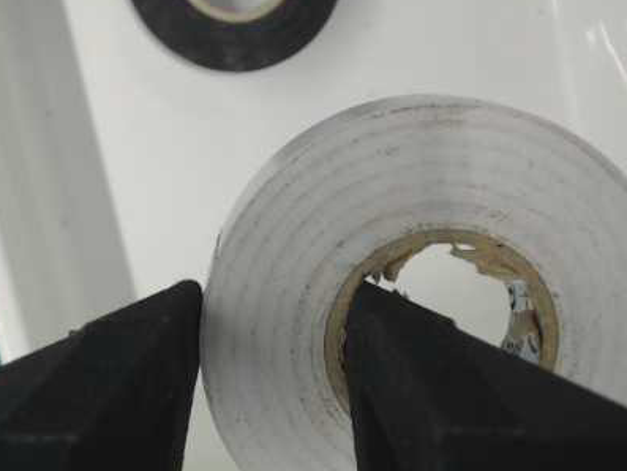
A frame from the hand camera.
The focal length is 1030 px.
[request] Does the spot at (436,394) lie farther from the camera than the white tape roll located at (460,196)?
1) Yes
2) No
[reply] 2)
